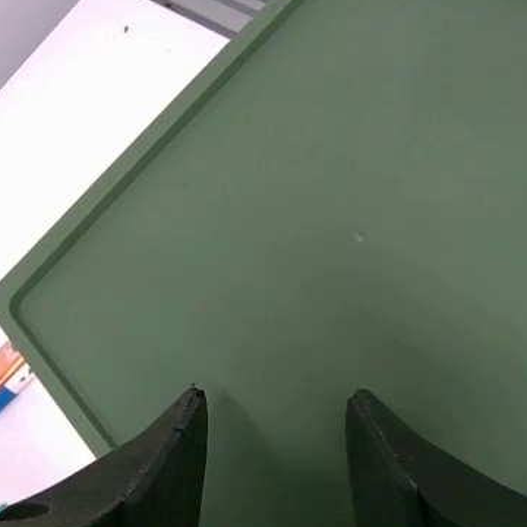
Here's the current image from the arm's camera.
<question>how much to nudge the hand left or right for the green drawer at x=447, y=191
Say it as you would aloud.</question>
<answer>five centimetres to the right</answer>
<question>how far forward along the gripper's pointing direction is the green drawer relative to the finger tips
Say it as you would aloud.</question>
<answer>five centimetres</answer>
